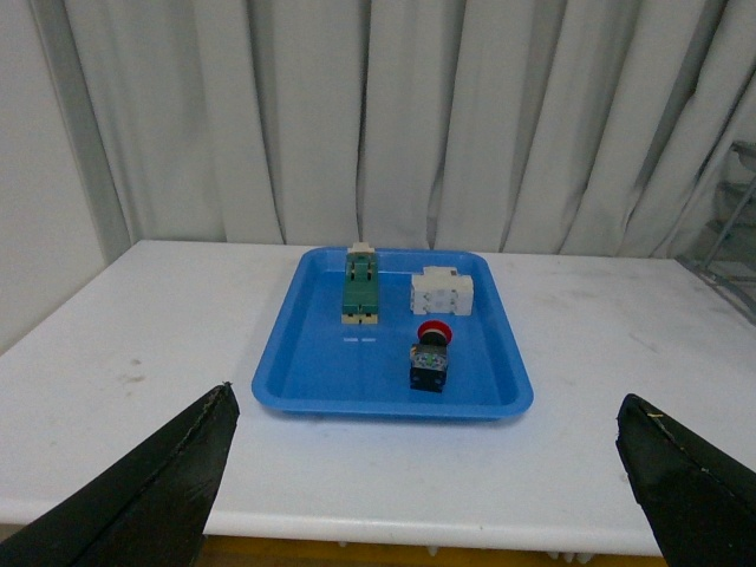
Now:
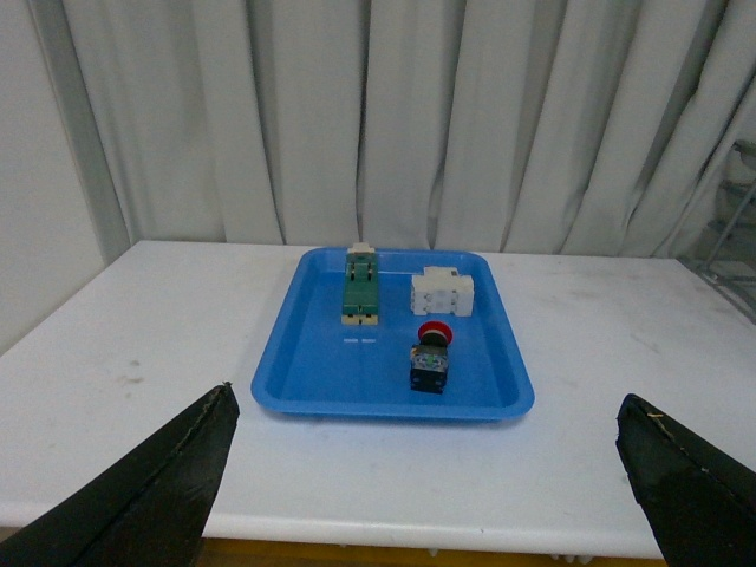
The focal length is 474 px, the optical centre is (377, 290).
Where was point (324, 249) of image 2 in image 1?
[324, 249]
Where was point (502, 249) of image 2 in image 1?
[501, 249]
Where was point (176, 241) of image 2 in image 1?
[177, 241]
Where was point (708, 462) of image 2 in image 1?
on the gripper
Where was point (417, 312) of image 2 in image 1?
[417, 311]
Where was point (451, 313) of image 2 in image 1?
[451, 313]
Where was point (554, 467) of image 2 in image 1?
[553, 465]
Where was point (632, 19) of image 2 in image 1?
[631, 20]
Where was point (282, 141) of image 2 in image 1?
[283, 141]
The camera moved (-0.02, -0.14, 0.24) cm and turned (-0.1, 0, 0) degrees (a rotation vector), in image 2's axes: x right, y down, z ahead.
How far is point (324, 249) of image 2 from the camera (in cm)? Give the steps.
Same point in image 1: (324, 249)
Lens distortion: small
Without the rotation = (324, 249) rotated by (0.1, 0, 0) degrees = (324, 248)
Shift in y = 248 - 249 = -1 px, too small to triangulate
Depth ≈ 67.9 cm
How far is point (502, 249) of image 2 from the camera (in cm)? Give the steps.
Same point in image 1: (501, 249)
Lens distortion: small
Without the rotation = (501, 249) rotated by (0.1, 0, 0) degrees = (501, 248)
Shift in x = 501 - 502 = -1 px, too small to triangulate
Depth ≈ 75.1 cm
